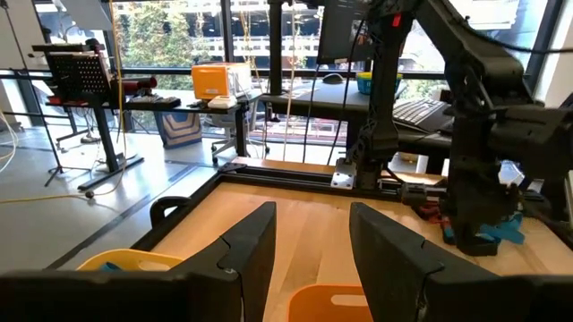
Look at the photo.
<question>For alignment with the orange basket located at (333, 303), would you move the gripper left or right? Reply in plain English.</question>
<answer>Right, that's it.</answer>
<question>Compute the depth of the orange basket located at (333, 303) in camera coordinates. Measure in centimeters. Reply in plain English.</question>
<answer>It's 32.1 cm away.</answer>
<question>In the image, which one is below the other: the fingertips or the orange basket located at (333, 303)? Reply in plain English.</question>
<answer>In the image, the orange basket located at (333, 303) is below the fingertips.</answer>
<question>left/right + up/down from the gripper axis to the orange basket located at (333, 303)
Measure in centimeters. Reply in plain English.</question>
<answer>Move the gripper 3.9 cm right and 20.0 cm down.</answer>
